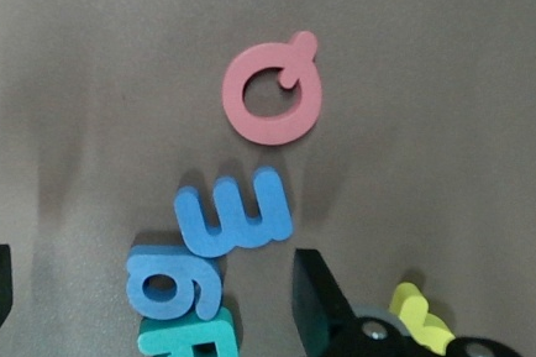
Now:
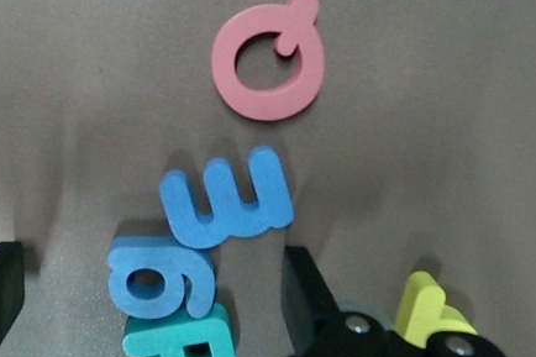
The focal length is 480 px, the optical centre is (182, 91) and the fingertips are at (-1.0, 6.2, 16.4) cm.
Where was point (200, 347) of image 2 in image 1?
[207, 346]
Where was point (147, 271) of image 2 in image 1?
[161, 276]
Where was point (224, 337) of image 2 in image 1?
[228, 338]
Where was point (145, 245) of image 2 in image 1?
[160, 253]
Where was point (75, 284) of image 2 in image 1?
[96, 287]
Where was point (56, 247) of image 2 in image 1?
[79, 253]
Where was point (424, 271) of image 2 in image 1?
[409, 282]
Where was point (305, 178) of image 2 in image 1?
[303, 196]
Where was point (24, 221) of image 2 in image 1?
[50, 229]
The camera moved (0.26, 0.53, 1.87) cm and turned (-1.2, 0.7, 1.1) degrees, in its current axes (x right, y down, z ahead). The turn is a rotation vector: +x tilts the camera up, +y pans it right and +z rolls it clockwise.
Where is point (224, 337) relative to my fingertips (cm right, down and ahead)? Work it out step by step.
Match in image 1: (228, 338)
Lens distortion: small
Without the rotation = (228, 338) rotated by (1.2, -0.7, -1.1) degrees = (226, 324)
Parallax in y = 324 − 337 = -13 px
Pixels from centre = 324 − 91 = 233 px
Depth = (focal length × move down − pixels from centre × move ahead) ÷ parallax = (480 × 0.53 − 233 × 1.87) ÷ (-13) = (254.4 − 435.71) ÷ (-13) = -181.31 ÷ (-13) = 13.9 cm
Right of the camera = (x − centre x) × depth ÷ focal length = (224 − 182) × 13.9 ÷ 480 = 1.2 cm
Down from the camera = (y − centre y) × depth ÷ focal length = (337 − 91) × 13.9 ÷ 480 = 7.1 cm
Offset = (right, down, depth) − fingertips = (1.2, 7.1, 13.9) − (-1.0, 6.2, 16.4) = (2.2, 0.9, -2.5) cm
Between the fingers? maybe
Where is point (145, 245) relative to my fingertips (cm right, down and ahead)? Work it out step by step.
Match in image 1: (160, 253)
Lens distortion: small, but the parallax is too slight for a reliable depth
Depth ≈ 14.5 cm
Right of the camera = (x − centre x) × depth ÷ focal length = (145 − 182) × 14.5 ÷ 480 = -1.1 cm
Down from the camera = (y − centre y) × depth ÷ focal length = (245 − 91) × 14.5 ÷ 480 = 4.7 cm
Offset = (right, down, depth) − fingertips = (-1.1, 4.7, 14.5) − (-1.0, 6.2, 16.4) = (-0.1, -1.5, -1.9) cm
Between the fingers? maybe
